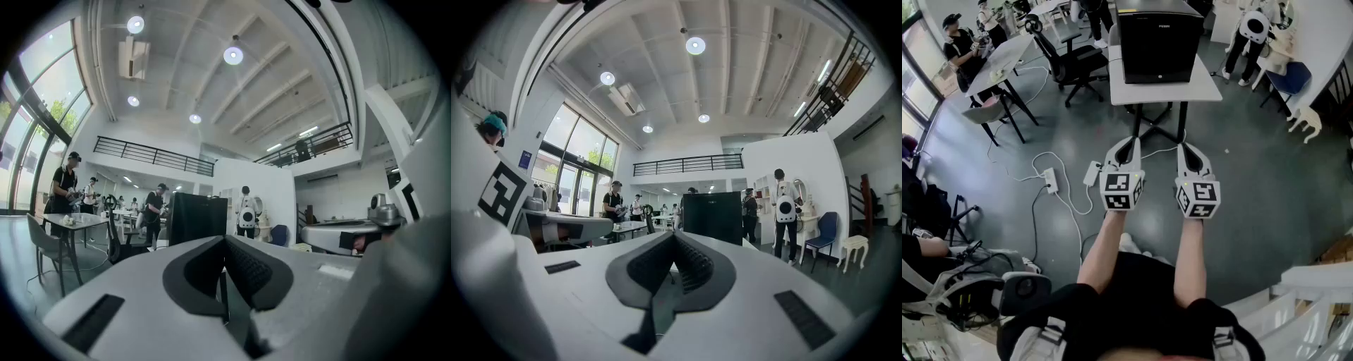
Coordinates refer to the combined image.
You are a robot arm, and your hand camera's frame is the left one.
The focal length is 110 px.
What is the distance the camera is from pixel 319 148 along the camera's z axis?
10.167ft

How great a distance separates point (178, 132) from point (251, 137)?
5.052 meters

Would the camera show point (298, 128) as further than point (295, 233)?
Yes

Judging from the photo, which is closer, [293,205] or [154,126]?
[293,205]

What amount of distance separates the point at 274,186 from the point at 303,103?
542.1 centimetres

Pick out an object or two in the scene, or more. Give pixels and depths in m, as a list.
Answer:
- fridge [197, 218]: 0.725 m

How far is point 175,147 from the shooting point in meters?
5.179

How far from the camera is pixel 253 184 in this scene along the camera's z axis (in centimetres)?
330.0

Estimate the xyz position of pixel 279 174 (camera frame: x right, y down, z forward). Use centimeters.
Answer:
(141.5, -18.8, 260.6)

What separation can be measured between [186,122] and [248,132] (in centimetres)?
406.1

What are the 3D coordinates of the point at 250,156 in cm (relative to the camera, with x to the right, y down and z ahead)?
(196.2, -192.4, 801.8)

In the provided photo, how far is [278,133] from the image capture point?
21.636 feet

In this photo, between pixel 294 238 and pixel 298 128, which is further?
pixel 298 128

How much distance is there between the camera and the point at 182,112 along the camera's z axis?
17.762 ft

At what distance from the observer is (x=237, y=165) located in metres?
4.163

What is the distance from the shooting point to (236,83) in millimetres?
3929

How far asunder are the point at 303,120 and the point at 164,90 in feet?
25.932

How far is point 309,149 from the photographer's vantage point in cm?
364.9
